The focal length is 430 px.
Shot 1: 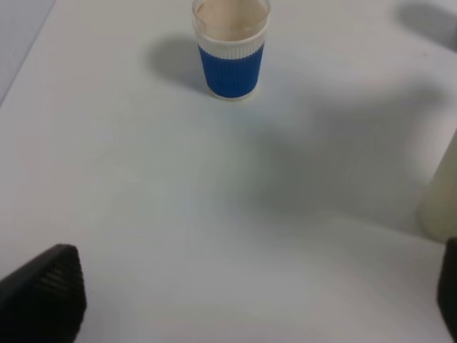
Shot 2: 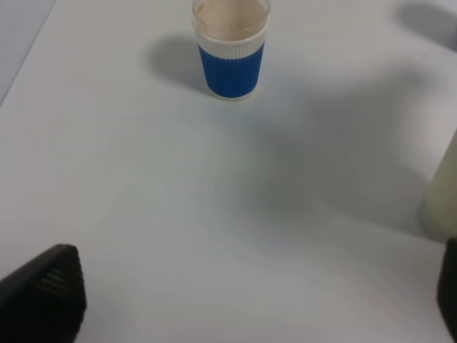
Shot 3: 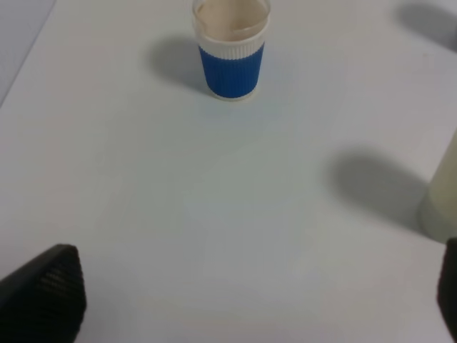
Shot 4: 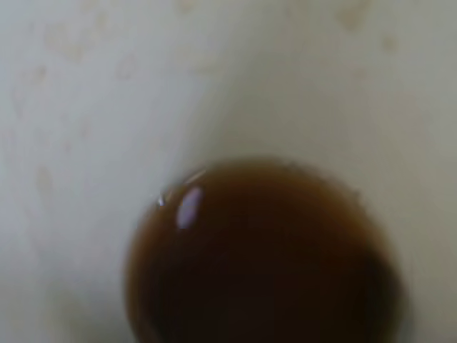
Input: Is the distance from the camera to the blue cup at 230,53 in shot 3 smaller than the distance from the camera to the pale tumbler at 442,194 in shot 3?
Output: nope
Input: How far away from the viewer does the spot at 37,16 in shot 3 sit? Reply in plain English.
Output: Close to 53.6 centimetres.
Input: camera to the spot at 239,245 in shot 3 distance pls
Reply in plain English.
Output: 35.8 centimetres or so.
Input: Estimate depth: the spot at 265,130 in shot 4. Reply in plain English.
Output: It's about 16.5 centimetres away.
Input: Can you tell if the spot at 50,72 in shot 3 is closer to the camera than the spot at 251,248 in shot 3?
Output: nope
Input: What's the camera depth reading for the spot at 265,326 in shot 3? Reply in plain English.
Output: Maybe 31.6 centimetres.
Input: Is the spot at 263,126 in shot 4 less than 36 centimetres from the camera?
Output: yep
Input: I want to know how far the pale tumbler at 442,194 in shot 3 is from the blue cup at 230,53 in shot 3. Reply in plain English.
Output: Roughly 21.1 centimetres.
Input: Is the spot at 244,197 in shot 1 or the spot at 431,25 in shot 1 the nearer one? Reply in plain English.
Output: It's the spot at 244,197 in shot 1.
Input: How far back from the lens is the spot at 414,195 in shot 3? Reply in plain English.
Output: Roughly 38.8 centimetres.
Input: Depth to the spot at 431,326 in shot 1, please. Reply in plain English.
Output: It's about 30.5 centimetres away.
